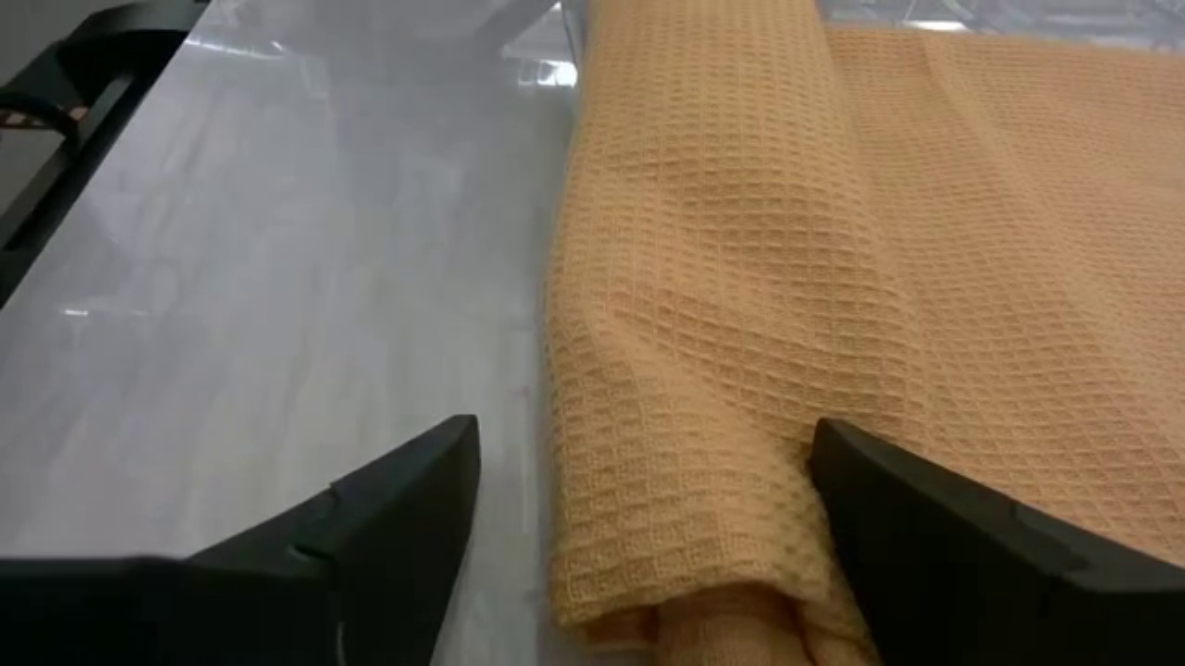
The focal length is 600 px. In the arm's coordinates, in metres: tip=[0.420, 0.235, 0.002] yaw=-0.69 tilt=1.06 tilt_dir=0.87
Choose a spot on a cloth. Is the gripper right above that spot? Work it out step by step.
Cloth: pixel (871, 232)
Where the gripper would land: (651, 437)
Error right in the picture ≈ 0.045 m
Error up in the picture ≈ 0.037 m
Picture right, in the arm's axes = (cos(yaw), sin(yaw)) = (cos(-0.69), sin(-0.69)) = (0.771, -0.637)
Picture up, in the arm's axes = (-sin(yaw), cos(yaw)) = (0.637, 0.771)
Move = error right × picture right + error up × picture up = 0.045 × (0.771, -0.637) + 0.037 × (0.637, 0.771) = (0.058, 0.000) m
New position = tip + move = (0.420, 0.235) + (0.058, 0.000) = (0.478, 0.235) m
Distance to move = √(0.058² + 0.000²) = 0.058 m
Lined up (within 0.02 m)? 0.058 ≥ 0.02, so no
